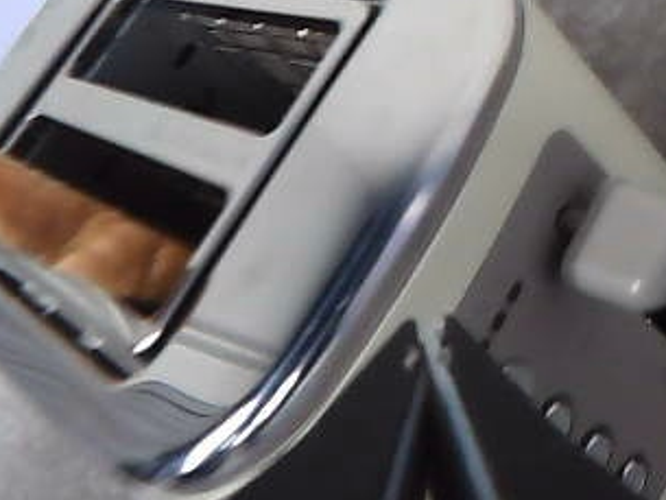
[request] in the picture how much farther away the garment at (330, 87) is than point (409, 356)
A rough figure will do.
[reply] I can't tell, because I don't see any garment.
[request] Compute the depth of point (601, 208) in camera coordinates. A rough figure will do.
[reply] I'd say 0.23 m.
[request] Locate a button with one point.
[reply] (625, 247)
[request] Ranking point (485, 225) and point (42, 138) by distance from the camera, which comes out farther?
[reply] It's point (42, 138).
